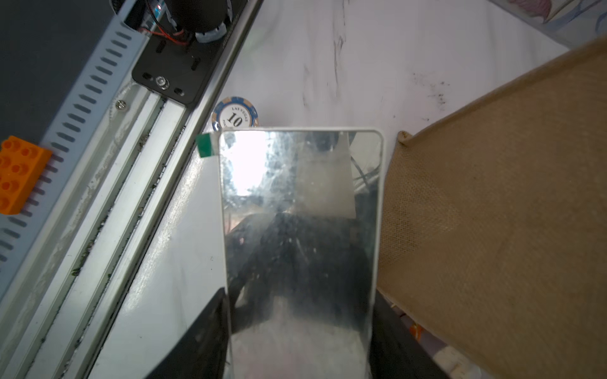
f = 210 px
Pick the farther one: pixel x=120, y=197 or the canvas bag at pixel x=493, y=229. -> pixel x=120, y=197
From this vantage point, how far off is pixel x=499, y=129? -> approximately 152 mm
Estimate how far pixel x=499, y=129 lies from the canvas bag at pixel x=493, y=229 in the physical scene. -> approximately 67 mm
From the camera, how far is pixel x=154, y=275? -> approximately 221 mm
